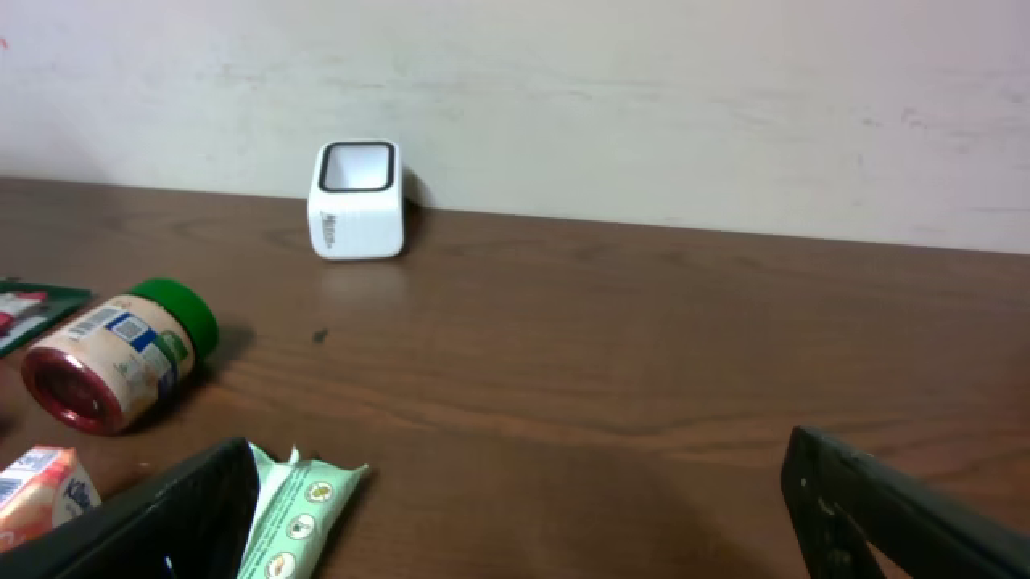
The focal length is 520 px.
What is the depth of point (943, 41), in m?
0.483
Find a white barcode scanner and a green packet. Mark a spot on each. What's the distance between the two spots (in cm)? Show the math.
White barcode scanner: at (356, 198), depth ≈ 48.8 cm
Green packet: at (306, 488), depth ≈ 25.5 cm
Gap in the image plane ≈ 18.7 cm
Depth gap = 48.8 − 25.5 = 23.3 cm
Distance = √(gap in the image plane² + depth gap²) = √(18.7² + 23.3²) = 29.9 cm
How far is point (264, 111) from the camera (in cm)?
60.4
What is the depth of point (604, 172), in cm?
58.5
